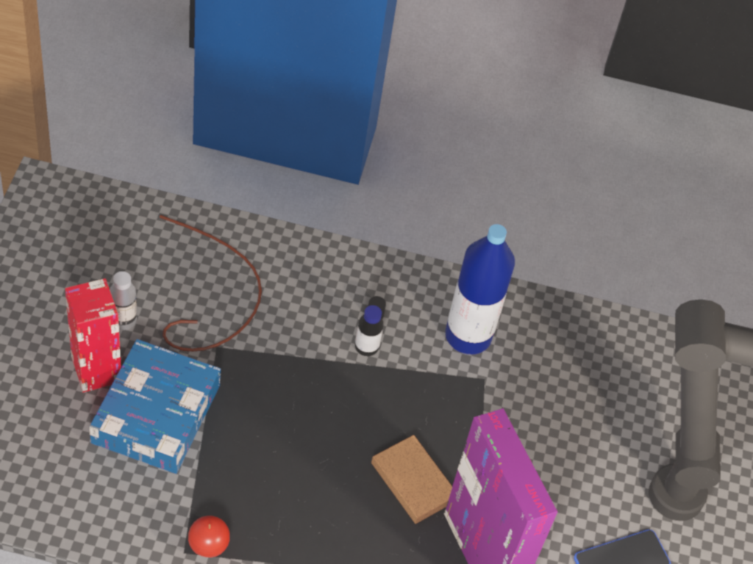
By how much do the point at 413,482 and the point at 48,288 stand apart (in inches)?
29.73

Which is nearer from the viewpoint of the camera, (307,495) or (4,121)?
(307,495)

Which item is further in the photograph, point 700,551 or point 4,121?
point 4,121

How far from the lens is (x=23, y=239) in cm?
285.7

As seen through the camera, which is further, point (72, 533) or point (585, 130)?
point (585, 130)

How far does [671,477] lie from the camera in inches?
103.18

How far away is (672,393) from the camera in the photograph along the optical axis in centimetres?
281.3

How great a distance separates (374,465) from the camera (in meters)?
2.65

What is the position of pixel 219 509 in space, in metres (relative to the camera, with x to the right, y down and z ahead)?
(-0.262, 0.379, 2.578)

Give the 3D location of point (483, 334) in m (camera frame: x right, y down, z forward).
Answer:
(0.191, 0.094, 2.767)

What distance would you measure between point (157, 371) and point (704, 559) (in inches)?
38.75

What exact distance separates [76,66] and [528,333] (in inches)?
75.60

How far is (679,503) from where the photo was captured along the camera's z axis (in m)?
2.64

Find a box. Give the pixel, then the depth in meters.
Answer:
(498,497), 2.351 meters

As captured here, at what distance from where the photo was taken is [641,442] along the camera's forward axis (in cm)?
274.5

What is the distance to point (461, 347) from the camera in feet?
9.20

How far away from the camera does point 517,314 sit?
9.446 ft

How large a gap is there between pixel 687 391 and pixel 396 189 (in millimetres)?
1848
